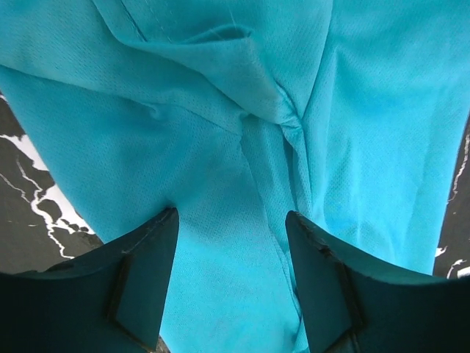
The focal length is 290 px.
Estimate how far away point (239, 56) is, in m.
0.118
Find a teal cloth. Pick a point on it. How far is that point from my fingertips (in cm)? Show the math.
Where the fingertips would meet: at (232, 216), depth ≈ 14.9 cm
Teal cloth: at (239, 113), depth ≈ 13.7 cm
Ahead = object depth - fingertip depth = 13.7 - 14.9 = -1.2 cm
Right of the fingertips ≈ 0.3 cm
Down from the fingertips ≈ -5.1 cm
Straight-line distance = √(ahead² + right² + down²) = √((-1.2)² + 0.3² + (-5.1)²) = 5.2 cm
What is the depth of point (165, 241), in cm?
12.1
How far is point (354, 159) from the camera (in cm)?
16.5
